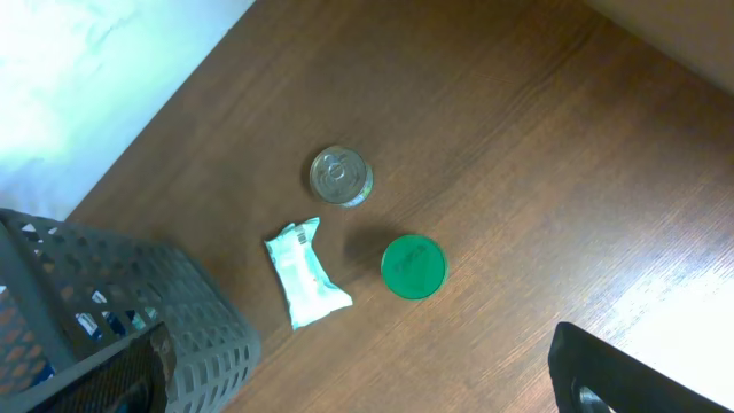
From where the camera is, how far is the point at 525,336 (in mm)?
414

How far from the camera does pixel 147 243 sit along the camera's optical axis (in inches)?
18.52

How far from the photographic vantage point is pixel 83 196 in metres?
0.61

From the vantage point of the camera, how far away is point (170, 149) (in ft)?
1.90

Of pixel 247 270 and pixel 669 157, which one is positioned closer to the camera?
pixel 669 157

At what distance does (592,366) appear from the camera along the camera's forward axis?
78 millimetres

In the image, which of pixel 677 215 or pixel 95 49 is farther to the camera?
pixel 95 49

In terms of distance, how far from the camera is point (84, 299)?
292 millimetres

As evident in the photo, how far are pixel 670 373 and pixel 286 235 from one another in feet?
1.45

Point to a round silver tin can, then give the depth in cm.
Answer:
(342, 178), 46.3 cm

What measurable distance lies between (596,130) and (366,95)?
0.930 feet

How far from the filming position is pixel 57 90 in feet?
1.55

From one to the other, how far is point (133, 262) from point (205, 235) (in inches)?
5.43

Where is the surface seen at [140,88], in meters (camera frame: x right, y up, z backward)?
(-0.331, 0.173, -0.548)

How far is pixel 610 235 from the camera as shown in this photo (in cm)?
40.6

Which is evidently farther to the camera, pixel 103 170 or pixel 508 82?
pixel 103 170

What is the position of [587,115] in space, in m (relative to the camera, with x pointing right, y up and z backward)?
(0.261, 0.105, -0.430)

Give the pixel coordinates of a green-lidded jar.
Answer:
(412,266)

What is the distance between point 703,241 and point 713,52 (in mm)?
194
